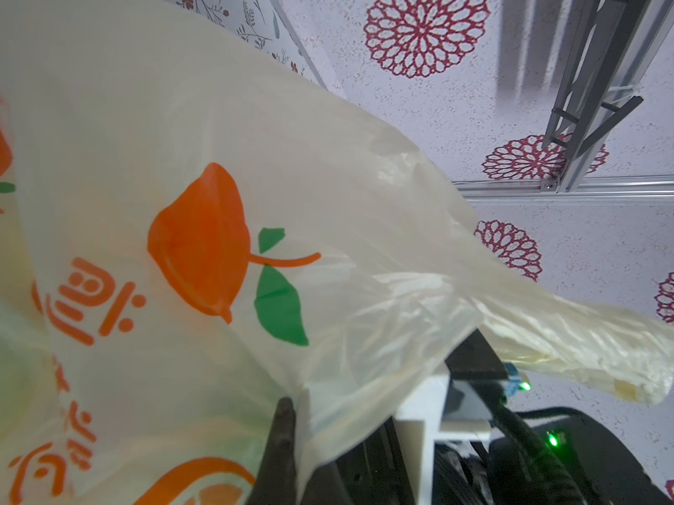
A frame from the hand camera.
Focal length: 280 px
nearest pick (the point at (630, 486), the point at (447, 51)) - the point at (630, 486)
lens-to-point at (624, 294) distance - 65.1 centimeters
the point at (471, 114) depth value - 58.5 centimeters
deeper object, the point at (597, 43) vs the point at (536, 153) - the point at (536, 153)
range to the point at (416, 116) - 61.3 centimeters
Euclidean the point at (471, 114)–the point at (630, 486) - 58.5 centimeters
